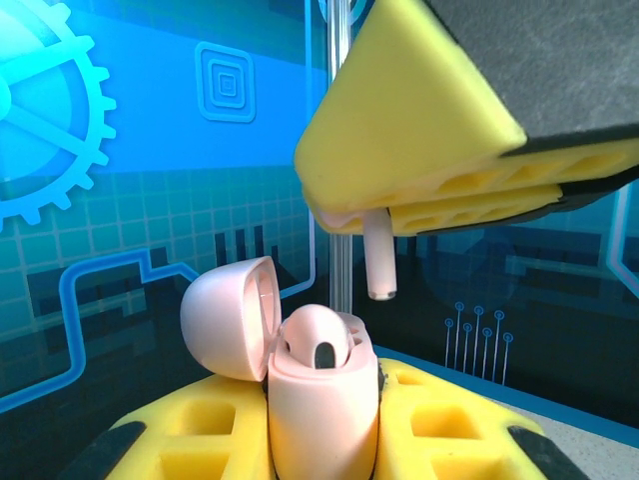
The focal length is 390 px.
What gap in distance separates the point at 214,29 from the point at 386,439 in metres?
0.666

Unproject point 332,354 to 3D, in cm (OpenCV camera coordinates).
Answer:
(0.3, 2.1, 7.2)

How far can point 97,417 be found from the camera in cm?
52.1

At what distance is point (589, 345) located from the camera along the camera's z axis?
624mm

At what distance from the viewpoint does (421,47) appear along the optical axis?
0.197 ft

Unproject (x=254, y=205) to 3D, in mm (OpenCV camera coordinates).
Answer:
(-118, -61, 701)

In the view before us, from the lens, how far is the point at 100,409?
522 mm

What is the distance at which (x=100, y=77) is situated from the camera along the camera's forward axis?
48.2cm

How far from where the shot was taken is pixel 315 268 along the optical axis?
33.67 inches

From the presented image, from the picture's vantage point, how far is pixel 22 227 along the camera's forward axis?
1.432ft

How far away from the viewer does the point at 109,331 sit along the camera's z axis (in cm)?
52.3

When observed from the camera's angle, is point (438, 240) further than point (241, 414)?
Yes

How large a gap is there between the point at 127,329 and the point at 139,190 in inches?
7.68

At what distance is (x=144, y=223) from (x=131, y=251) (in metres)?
0.043

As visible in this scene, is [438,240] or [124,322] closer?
[124,322]

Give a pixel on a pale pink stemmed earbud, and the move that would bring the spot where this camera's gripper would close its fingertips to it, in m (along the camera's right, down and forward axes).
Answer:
(378,262), offset (0.012, -0.029, -0.008)

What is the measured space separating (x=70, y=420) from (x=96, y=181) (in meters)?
0.308

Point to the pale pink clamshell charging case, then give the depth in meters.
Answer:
(321, 410), 0.066 meters

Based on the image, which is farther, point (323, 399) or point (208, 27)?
point (208, 27)
